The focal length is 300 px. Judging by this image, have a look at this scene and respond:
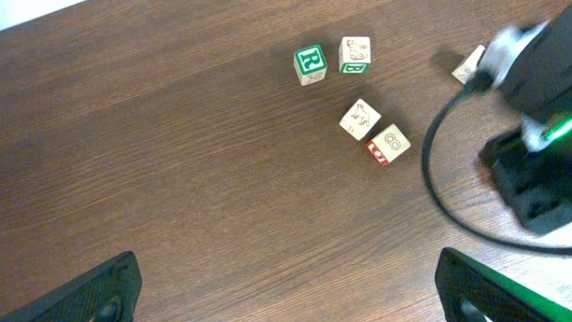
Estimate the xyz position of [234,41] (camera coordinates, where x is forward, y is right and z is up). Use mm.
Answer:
(372, -63, 147)

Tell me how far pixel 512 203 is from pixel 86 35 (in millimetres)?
484

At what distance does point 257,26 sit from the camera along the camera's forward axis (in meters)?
0.374

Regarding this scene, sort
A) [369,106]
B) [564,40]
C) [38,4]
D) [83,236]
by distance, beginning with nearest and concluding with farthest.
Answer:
[564,40] → [369,106] → [83,236] → [38,4]

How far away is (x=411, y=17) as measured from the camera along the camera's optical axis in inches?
14.53

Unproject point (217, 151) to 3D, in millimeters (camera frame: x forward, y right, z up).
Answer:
(354, -79, 11)

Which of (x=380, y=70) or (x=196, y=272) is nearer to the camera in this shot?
(x=196, y=272)

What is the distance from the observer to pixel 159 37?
0.376m

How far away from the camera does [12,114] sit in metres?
0.368

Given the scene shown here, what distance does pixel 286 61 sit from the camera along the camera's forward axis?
1.202 ft

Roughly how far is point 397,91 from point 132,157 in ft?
1.061

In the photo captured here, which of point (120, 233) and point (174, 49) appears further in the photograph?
point (174, 49)

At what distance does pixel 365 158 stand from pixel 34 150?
0.391 m

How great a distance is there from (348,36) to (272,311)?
330 mm

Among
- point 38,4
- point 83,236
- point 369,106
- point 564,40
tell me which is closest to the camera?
point 564,40

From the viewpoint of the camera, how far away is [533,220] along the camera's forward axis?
0.211 metres

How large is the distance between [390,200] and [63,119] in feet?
1.306

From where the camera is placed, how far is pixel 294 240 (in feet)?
1.110

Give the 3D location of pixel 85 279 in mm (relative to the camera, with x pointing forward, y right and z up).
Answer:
(73, -48, -28)

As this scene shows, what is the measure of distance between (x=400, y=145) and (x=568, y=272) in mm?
234

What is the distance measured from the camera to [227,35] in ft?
1.225

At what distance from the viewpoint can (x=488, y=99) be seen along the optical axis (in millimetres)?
353
